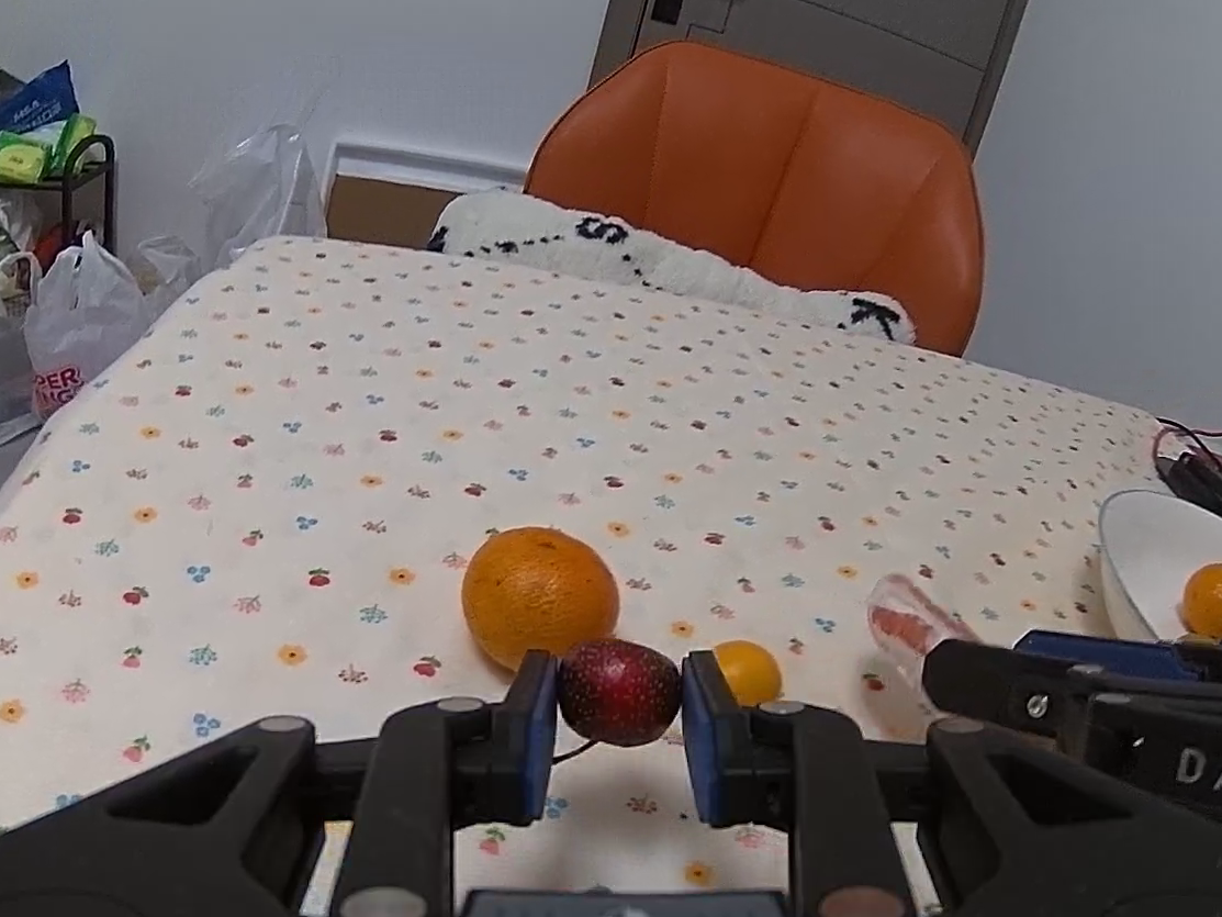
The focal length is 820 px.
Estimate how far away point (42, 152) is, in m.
1.218
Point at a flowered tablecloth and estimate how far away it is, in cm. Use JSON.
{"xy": [414, 447], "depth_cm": 30.2}
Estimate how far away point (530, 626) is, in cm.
20.4
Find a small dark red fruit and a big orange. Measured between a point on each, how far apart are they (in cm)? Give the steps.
Small dark red fruit: pixel (619, 691), depth ≈ 14.1 cm
Big orange: pixel (540, 595), depth ≈ 20.5 cm
Gap across the image ≈ 2.2 cm
Depth gap = 20.5 − 14.1 = 6.4 cm
Total distance = √(gap across the image² + depth gap²) = √(2.2² + 6.4²) = 6.8 cm
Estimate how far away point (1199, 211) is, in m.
1.024
